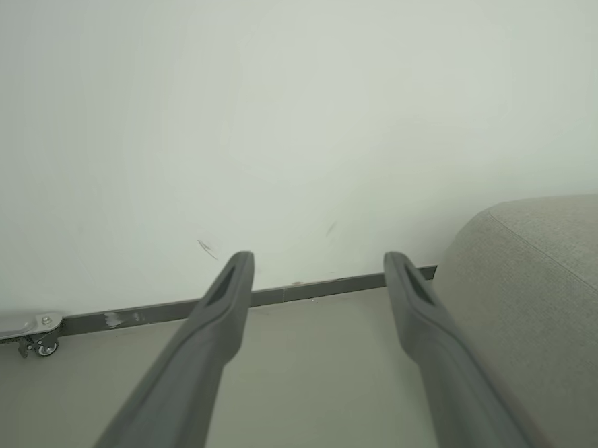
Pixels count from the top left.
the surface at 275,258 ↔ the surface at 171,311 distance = 0.267 m.
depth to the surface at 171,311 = 0.767 m.
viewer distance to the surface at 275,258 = 0.770 m.
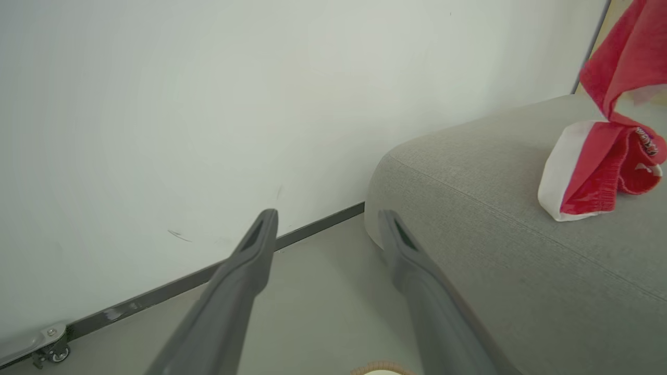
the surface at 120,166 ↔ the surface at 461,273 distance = 0.697 m.
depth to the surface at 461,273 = 0.447 m.
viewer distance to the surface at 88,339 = 0.585 m.
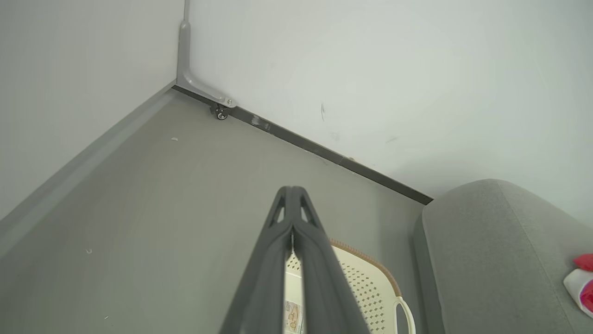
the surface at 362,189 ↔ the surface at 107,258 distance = 0.810 m.
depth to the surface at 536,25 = 0.520 m.
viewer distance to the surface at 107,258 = 0.447 m.
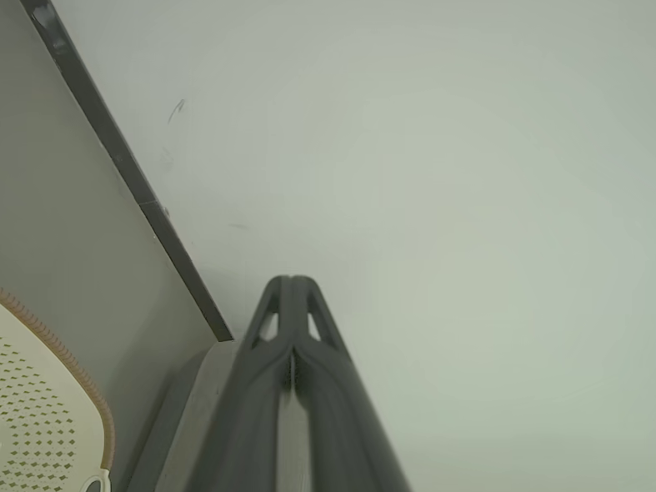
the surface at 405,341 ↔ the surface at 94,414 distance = 0.776 m.
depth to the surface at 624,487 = 1.416 m.
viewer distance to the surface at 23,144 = 0.610 m.
